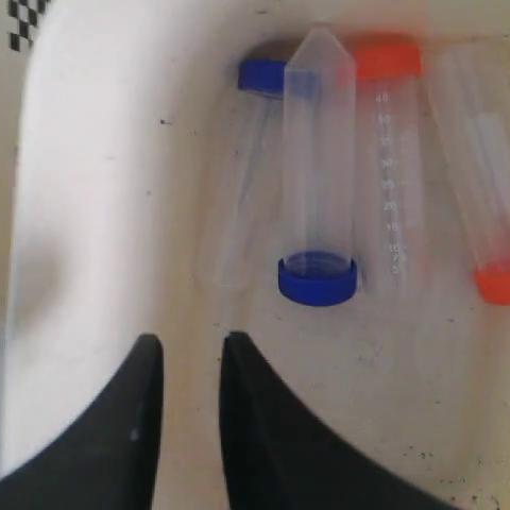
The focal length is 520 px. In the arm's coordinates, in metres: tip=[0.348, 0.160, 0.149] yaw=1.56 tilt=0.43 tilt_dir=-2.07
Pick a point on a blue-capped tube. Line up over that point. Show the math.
Blue-capped tube: at (318, 203)
Where the gripper would land: (290, 268)
Gap right in the image ≈ 0.007 m
Gap up in the image ≈ 0.027 m
Image right, in the arm's axes = (cos(yaw), sin(yaw)) = (cos(1.56), sin(1.56)) = (0.011, 1.000)
Image up, in the arm's axes = (-sin(yaw), cos(yaw)) = (-1.000, 0.011)
Move = gap right × image right + gap up × image up = 0.007 × (0.011, 1.000) + 0.027 × (-1.000, 0.011) = (-0.027, 0.007) m
Goal = tip + move = (0.348, 0.160) + (-0.027, 0.007) = (0.321, 0.167) m
Length of the move = √((-0.027)² + 0.007²) = 0.028 m
Lined up already (within 0.02 m)? 0.028 ≥ 0.02, so no
